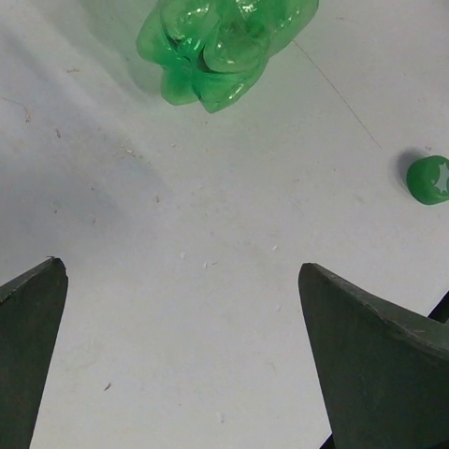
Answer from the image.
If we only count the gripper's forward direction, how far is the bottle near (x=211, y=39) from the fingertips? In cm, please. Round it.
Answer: About 9 centimetres along the axis.
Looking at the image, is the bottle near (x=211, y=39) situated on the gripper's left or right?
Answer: Confirmed: right.
